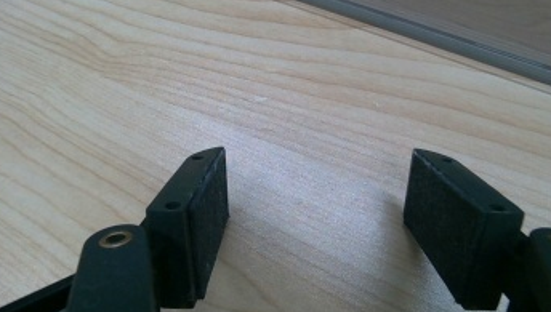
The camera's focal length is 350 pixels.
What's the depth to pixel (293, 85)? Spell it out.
Thirteen centimetres
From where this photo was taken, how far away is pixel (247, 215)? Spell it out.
Eleven centimetres
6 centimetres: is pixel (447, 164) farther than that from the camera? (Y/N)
Y
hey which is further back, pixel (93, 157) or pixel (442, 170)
Pixel (93, 157)
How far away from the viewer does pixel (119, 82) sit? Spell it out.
Fourteen centimetres
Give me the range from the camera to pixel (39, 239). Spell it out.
Eleven centimetres
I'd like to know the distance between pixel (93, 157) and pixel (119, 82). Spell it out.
Three centimetres
